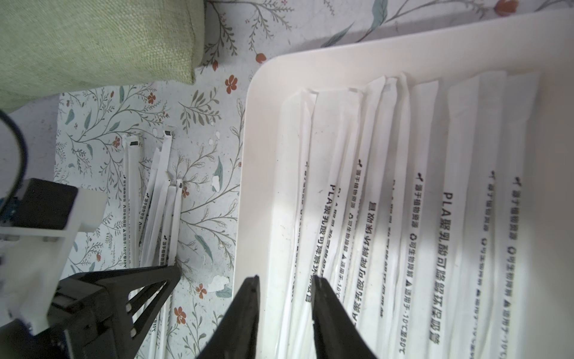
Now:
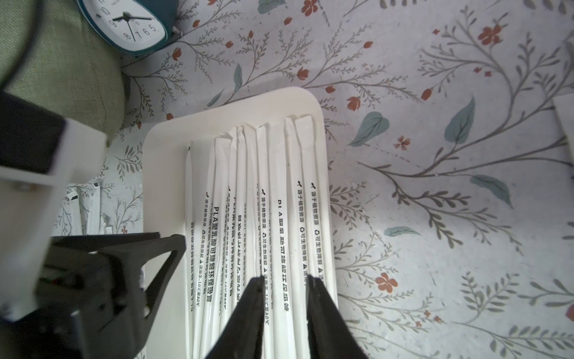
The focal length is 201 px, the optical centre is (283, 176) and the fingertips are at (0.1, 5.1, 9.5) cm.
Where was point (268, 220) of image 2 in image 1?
[423, 217]
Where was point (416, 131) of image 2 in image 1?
out of view
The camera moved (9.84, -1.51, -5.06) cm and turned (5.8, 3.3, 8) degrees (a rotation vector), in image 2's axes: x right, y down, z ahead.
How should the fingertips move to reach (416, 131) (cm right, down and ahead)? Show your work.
Match in image 1: out of view, so can't triangulate
Depth ≈ 15.5 cm
Right of the camera ≈ 10.2 cm
Down from the camera ≈ -3.3 cm
Offset = (right, down, depth) - fingertips = (10.2, -3.3, 15.5) - (0.1, 5.1, 9.5) = (10.1, -8.4, 6.0) cm
Between the fingers? no
